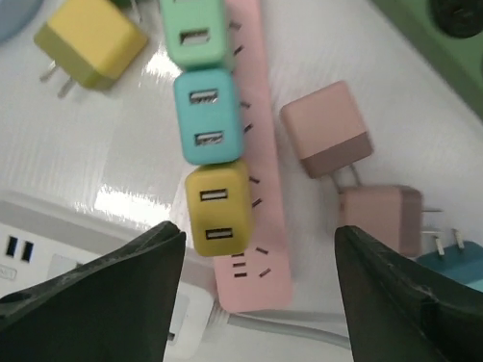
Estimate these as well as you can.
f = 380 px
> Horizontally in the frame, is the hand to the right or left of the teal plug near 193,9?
Right.
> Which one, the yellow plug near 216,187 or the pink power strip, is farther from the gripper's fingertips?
The pink power strip.
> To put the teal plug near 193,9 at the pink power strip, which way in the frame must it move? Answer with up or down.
Down.
